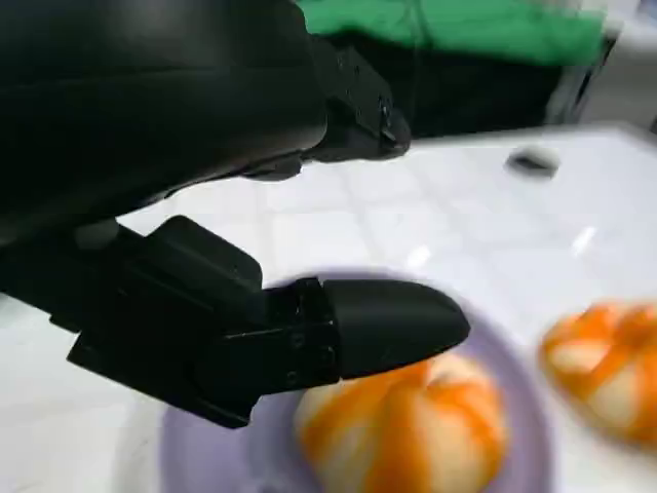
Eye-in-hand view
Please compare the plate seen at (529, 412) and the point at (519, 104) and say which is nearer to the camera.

The plate seen at (529, 412).

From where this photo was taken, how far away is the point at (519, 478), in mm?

202 mm.

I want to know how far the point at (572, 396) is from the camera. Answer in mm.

242 mm.

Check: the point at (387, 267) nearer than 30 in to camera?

Yes.

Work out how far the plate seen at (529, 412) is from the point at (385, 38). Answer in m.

0.612 m.

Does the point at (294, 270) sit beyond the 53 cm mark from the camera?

No.

